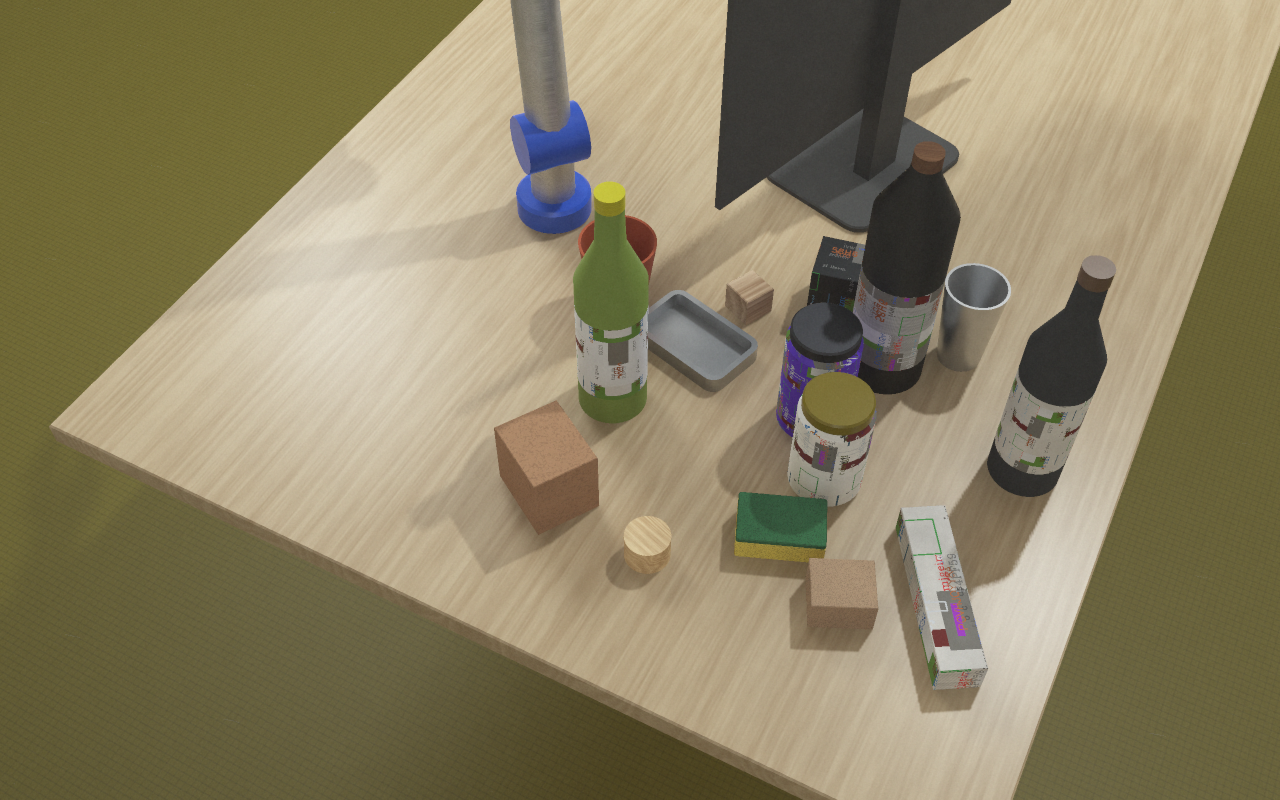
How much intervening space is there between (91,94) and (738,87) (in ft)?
6.915

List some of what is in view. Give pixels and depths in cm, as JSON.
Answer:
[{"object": "box", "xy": [547, 466], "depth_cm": 132.5}]

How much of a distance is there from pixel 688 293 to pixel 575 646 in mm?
468

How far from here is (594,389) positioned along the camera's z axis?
4.691 feet

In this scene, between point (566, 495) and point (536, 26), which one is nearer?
point (566, 495)

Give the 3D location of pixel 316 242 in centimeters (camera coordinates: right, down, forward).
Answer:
(-39.7, -19.3, 164.5)

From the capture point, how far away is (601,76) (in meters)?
1.857

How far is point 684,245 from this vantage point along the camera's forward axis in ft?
5.396

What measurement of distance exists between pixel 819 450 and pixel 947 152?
0.602m

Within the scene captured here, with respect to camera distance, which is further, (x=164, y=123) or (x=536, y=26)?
(x=164, y=123)

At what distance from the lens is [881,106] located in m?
1.616

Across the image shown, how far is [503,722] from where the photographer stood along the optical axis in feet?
6.698

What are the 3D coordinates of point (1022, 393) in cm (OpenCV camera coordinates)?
(37.4, -0.6, 131.3)

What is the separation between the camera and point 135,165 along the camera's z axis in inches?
112.22

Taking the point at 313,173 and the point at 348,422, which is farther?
the point at 313,173

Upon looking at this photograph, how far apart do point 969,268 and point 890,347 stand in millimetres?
132

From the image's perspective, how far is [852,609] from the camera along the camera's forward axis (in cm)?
127.8

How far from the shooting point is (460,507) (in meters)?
1.395
